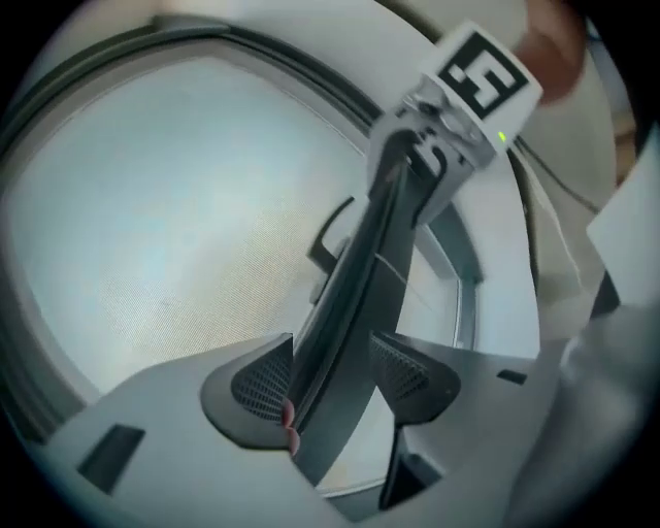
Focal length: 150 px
Q: i need the depth for the bar at (356,279)
Reply in plain English.
A: From the lens, the bar at (356,279) is about 18.0 centimeters away.
Q: Guess how far point (299,149) is from the lens. Reply in plain English.
A: The range from the camera to point (299,149) is 27.8 centimeters.
Q: At what distance from the camera does point (428,329) appear? Reply in plain English.
A: The camera sees point (428,329) at a depth of 46.4 centimeters.
